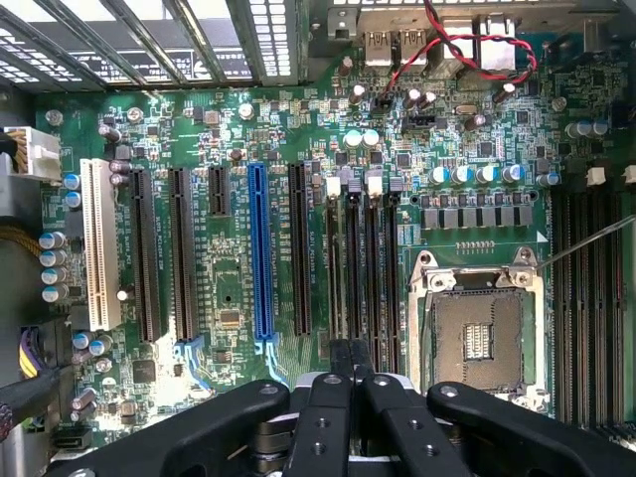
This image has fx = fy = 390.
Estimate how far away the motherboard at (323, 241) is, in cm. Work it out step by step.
Actual size ≈ 30.7 cm
Edges: (42, 259), (609, 223)
Apparent size = sqrt((609 - 42)^2 + (259 - 223)^2) = 568 px
Depth = focal length * actual size / apparent size = 390 * 30.7 / 568 = 21.1 cm
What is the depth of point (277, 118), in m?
0.211
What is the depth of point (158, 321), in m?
0.206
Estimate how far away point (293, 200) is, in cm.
20.6
